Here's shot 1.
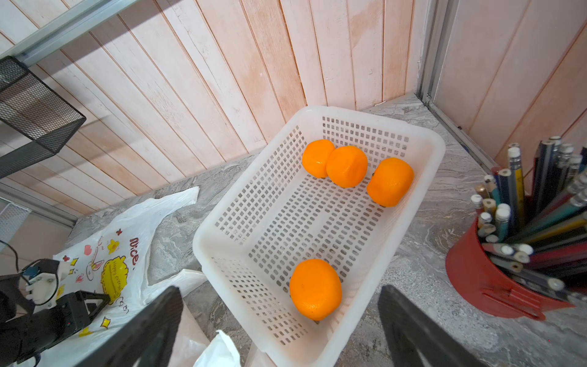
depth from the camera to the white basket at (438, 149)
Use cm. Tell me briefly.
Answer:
Looks like 27.9 centimetres.
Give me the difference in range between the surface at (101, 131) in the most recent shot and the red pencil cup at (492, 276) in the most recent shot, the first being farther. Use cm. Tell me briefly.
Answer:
I'd say 33.5 centimetres.
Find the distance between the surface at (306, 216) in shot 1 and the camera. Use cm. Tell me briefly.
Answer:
It's 40.8 centimetres away.
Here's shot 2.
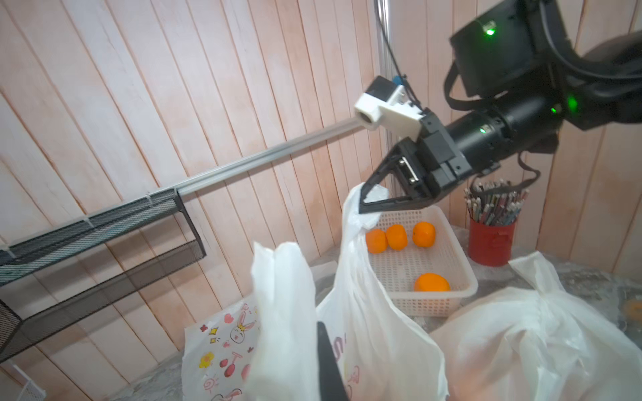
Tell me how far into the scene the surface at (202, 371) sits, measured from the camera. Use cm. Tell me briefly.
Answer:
Maybe 49.0 centimetres.
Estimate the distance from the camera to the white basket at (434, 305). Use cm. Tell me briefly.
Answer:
About 44.8 centimetres.
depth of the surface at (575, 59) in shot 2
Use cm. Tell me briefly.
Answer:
Maybe 17.6 centimetres.
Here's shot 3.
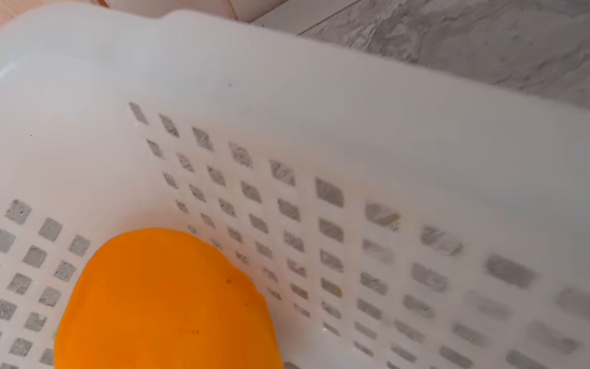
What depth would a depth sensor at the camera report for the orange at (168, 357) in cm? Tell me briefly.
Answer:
Approximately 12.7 centimetres.
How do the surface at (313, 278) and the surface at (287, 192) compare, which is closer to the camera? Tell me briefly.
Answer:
The surface at (287, 192) is closer.
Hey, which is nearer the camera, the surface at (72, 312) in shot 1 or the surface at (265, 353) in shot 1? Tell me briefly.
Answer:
The surface at (265, 353) in shot 1 is closest.
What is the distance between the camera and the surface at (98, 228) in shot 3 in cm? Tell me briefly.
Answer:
It's about 16.4 centimetres away.
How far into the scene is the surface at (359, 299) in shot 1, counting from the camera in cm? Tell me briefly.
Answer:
Depth: 22.0 centimetres.
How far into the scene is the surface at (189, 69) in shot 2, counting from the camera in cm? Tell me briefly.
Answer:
49.9 centimetres.
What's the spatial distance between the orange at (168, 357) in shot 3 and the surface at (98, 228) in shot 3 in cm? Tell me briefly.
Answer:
6.0 centimetres
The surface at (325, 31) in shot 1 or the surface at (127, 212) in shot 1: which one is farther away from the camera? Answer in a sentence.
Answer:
The surface at (127, 212) in shot 1 is the more distant one.
